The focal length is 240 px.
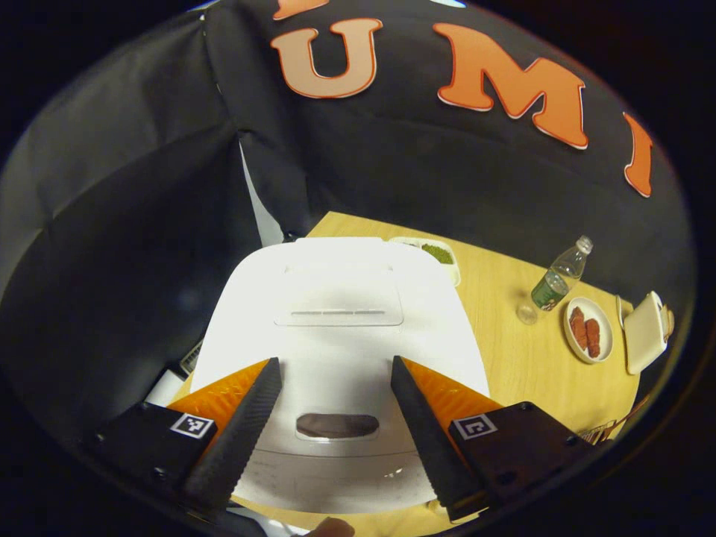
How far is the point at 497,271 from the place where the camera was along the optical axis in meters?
0.51

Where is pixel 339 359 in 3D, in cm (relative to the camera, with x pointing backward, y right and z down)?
(-16.5, -1.2, 7.7)

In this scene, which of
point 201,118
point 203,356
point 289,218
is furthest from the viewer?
point 289,218

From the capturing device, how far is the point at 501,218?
512 mm

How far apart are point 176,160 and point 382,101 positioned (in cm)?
56.5

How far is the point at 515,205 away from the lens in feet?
1.52

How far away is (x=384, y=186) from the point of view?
61.7 centimetres

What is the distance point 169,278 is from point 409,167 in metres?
0.78

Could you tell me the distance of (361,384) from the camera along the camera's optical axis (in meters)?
0.15

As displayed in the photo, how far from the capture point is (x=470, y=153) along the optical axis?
1.409ft

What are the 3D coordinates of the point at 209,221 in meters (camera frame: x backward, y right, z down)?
(-0.684, -0.500, -0.184)

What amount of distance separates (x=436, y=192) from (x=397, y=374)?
0.54m

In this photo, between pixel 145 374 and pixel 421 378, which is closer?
pixel 421 378

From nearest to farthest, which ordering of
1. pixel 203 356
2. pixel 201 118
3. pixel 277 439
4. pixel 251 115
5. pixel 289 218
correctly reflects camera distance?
pixel 277 439, pixel 203 356, pixel 201 118, pixel 251 115, pixel 289 218

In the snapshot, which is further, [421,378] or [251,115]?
[251,115]

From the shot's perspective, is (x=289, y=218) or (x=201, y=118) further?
(x=289, y=218)

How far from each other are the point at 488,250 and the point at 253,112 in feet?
2.80

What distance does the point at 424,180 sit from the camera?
1.777 feet

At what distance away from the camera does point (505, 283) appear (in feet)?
1.56

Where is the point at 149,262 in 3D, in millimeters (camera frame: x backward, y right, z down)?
(-472, -573, -20)

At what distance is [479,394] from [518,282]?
50.7cm

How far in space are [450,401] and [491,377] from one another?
1.057 ft

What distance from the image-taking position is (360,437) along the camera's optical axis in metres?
0.12
